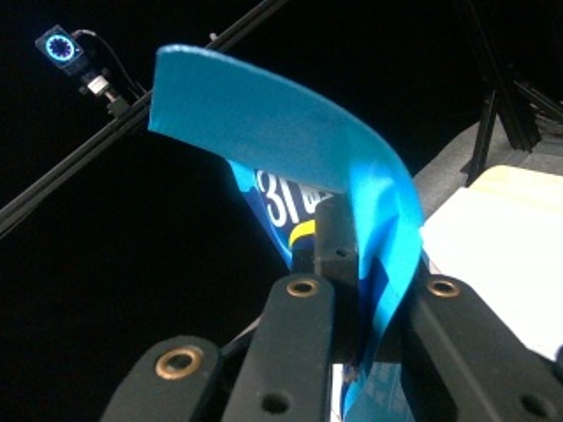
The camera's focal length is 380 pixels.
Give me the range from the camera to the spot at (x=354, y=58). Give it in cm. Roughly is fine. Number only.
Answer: 120
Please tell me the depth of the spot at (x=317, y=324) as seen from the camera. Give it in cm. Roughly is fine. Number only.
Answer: 6
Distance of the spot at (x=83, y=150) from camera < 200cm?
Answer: yep
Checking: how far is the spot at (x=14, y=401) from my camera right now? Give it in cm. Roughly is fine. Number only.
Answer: 115
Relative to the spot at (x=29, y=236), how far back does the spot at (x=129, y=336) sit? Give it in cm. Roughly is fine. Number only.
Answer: 18
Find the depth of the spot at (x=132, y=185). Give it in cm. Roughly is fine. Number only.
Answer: 108
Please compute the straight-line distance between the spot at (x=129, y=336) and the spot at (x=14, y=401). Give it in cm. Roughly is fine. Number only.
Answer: 34
